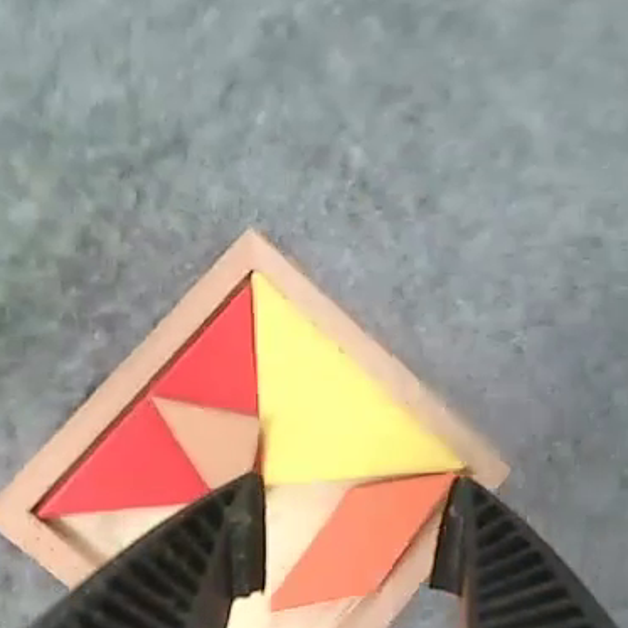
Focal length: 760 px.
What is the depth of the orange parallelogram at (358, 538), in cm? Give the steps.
Actual size: about 2.7 cm
Edges: (330, 518), (394, 564)
Size in pixels = sqrt((394 - 330)^2 + (564 - 518)^2) = 79 px
Depth = focal length * actual size / size in pixels = 760 * 2.7 / 79 = 26.0 cm
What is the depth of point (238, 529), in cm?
11.8
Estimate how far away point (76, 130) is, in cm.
24.8
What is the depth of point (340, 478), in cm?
26.1
